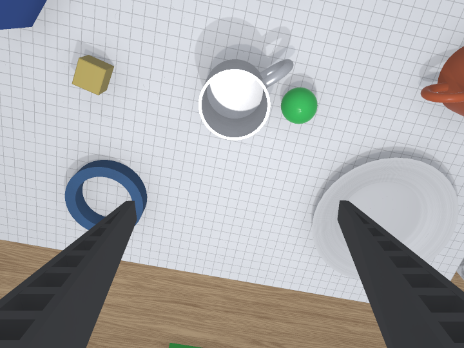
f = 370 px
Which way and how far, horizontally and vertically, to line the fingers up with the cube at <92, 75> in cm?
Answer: left by 16.4 centimeters, up by 1.0 centimeters
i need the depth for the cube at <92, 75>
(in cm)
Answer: about 41.2 centimeters
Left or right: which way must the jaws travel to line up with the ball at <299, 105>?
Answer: right
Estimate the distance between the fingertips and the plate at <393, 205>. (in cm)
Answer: about 42.2 centimeters
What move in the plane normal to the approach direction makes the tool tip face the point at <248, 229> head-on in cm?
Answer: right by 1.7 centimeters, down by 21.3 centimeters
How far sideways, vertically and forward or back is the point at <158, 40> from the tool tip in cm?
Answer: left by 9.3 centimeters, up by 4.4 centimeters, forward by 32.2 centimeters
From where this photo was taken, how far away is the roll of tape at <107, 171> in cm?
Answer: about 46.9 centimeters
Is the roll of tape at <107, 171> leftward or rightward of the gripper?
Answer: left
